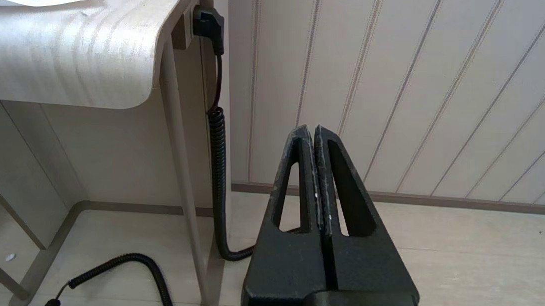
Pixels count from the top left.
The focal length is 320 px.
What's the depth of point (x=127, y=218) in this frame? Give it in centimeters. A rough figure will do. ~99 centimeters.
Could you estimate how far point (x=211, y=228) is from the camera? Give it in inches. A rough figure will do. ~37 inches.
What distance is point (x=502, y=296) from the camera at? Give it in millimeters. ~830 millimeters.
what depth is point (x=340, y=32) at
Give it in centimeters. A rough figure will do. ~69 centimeters.
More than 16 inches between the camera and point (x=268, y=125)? Yes.
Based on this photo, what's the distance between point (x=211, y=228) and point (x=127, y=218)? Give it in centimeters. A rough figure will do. ~26 centimeters.
